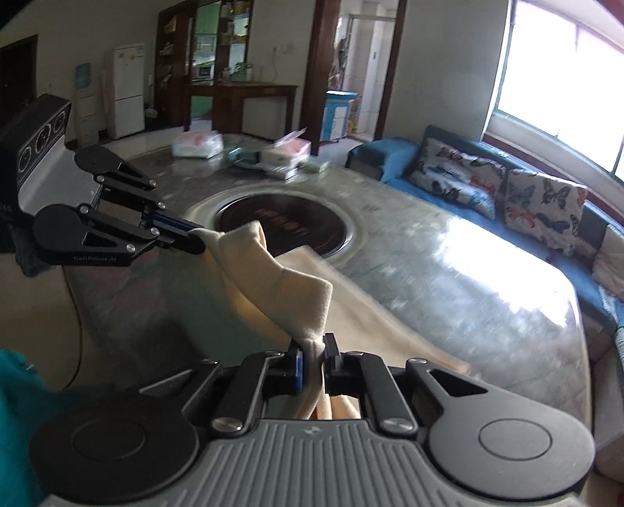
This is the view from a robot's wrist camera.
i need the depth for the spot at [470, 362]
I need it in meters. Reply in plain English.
In camera coordinates, the spot at [470, 362] has a depth of 0.31 m.
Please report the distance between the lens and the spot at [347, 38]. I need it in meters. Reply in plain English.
The image puts the spot at [347, 38] at a depth of 3.06 m.
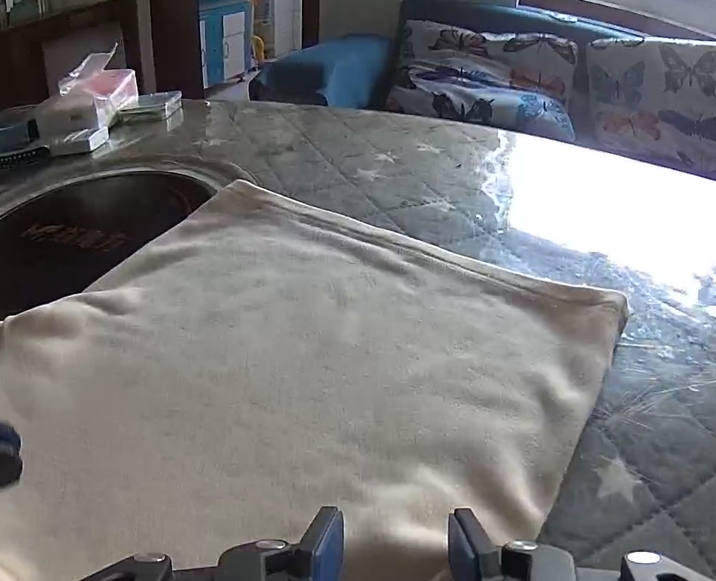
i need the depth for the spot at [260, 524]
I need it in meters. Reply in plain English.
In camera coordinates, the spot at [260, 524] has a depth of 0.18 m.
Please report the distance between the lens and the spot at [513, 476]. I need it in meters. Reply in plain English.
The image puts the spot at [513, 476] at a depth of 0.19 m.
